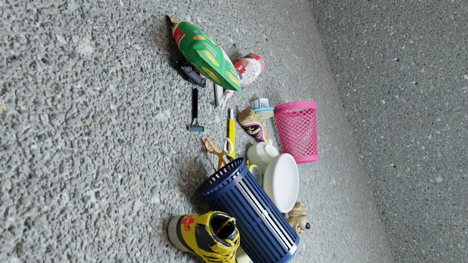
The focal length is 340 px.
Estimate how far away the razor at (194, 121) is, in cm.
89.7
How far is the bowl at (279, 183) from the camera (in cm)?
101.7
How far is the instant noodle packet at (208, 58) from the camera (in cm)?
91.9
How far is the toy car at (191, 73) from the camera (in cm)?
91.0
